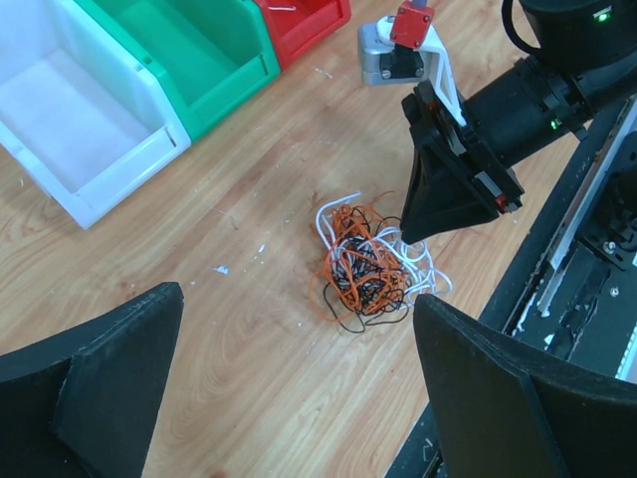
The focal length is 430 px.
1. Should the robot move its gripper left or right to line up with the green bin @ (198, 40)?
Left.
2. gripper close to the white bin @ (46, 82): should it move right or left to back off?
Right.
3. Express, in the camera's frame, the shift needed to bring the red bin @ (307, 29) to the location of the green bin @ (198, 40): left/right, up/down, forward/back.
4.5 in to the left / 0.2 in down / 0.5 in forward.
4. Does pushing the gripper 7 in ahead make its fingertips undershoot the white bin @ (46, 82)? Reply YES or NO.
YES.
